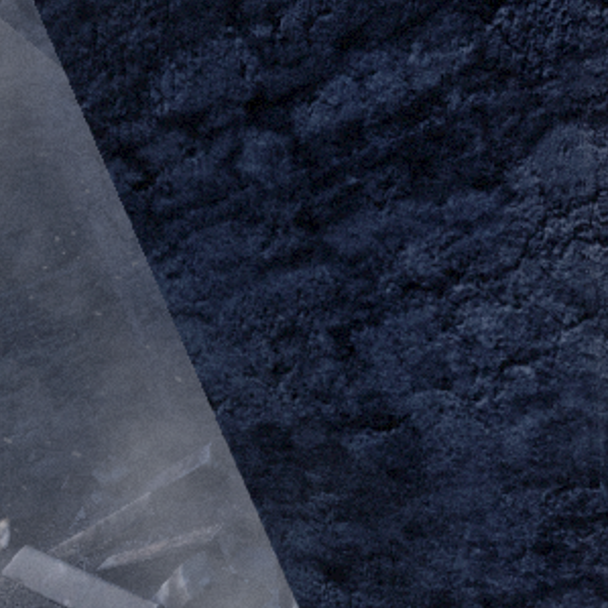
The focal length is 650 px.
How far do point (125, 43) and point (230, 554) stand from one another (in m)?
3.42

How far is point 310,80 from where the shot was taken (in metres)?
1.60

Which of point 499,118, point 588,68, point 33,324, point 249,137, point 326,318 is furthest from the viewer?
point 33,324

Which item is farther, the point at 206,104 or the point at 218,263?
the point at 218,263

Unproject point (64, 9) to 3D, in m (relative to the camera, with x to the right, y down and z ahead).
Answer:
(-0.63, -0.78, 1.75)

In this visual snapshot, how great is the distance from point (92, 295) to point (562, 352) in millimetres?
4295

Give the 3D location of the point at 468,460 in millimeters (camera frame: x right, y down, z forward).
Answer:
(471, 445, 1832)

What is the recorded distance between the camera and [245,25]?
161cm

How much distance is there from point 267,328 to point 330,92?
2.24ft

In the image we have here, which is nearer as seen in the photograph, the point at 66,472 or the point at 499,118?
the point at 499,118

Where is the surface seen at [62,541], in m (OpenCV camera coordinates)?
(-1.91, 1.89, 5.27)

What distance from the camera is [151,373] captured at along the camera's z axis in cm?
539

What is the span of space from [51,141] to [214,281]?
142 inches

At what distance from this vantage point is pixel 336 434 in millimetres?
1947

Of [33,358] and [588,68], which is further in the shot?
[33,358]

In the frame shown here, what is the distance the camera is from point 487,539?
1905mm

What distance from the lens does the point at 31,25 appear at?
15.2ft

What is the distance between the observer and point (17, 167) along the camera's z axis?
16.4ft

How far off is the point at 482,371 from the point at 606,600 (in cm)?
79

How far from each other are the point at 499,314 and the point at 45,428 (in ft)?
14.9

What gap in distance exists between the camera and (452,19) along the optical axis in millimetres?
1448

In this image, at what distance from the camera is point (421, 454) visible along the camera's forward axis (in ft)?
6.15

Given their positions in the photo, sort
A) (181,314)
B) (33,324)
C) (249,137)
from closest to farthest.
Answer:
1. (249,137)
2. (181,314)
3. (33,324)
